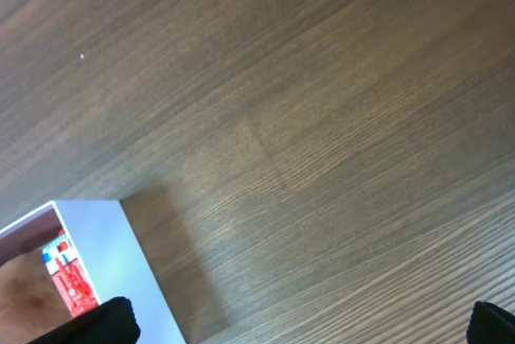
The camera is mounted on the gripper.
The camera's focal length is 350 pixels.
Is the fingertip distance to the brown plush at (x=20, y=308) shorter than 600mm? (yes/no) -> Yes
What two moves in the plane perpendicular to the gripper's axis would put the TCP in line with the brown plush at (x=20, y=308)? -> Left 271mm, down 168mm
